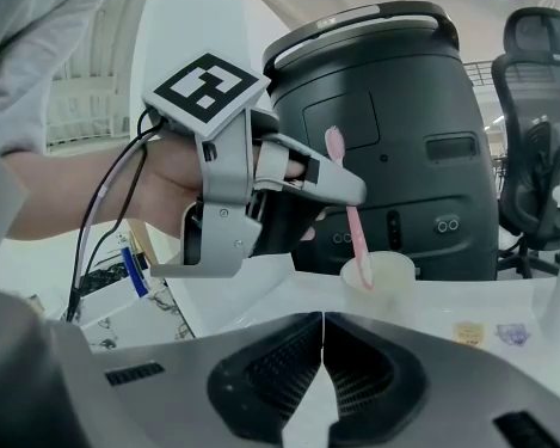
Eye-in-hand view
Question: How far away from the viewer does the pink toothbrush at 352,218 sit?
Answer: roughly 0.164m

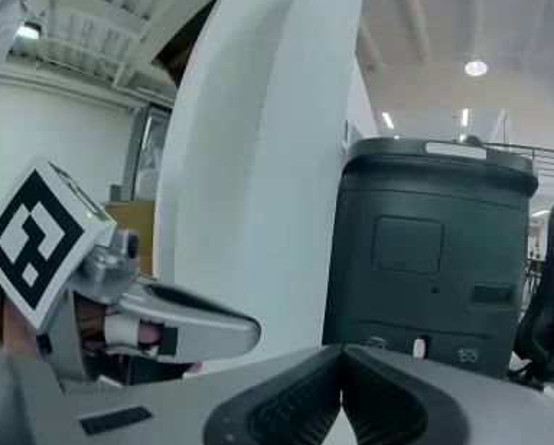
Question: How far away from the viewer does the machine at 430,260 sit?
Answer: roughly 0.388m

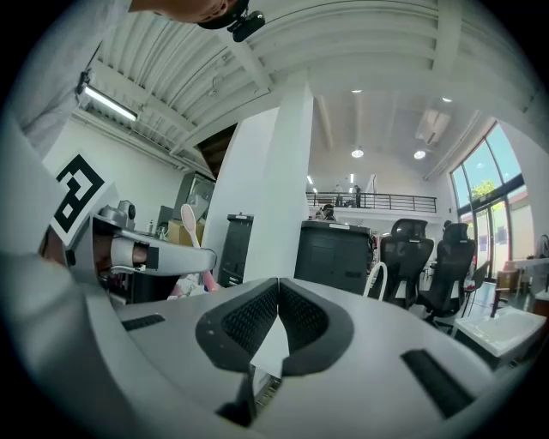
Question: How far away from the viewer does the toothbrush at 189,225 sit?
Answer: roughly 0.130m

